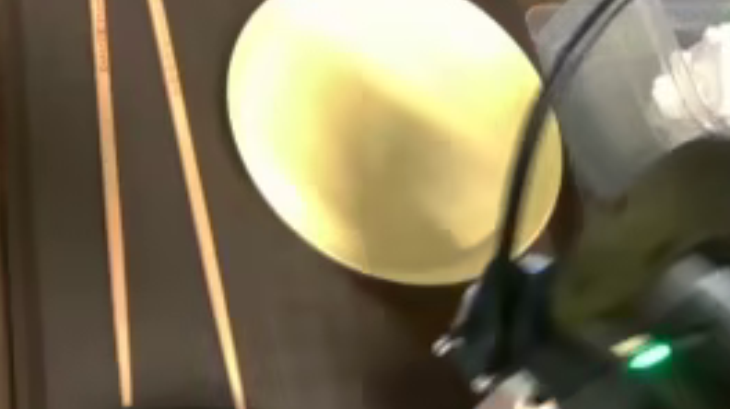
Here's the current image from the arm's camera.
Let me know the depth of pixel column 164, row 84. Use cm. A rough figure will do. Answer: 45 cm
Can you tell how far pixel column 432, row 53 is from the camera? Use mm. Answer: 519 mm
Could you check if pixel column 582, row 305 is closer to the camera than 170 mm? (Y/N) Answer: N
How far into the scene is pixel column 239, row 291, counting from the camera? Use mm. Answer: 426 mm
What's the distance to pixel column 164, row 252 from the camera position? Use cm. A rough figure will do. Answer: 42 cm
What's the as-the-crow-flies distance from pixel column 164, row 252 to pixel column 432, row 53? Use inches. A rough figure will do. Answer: 8 in
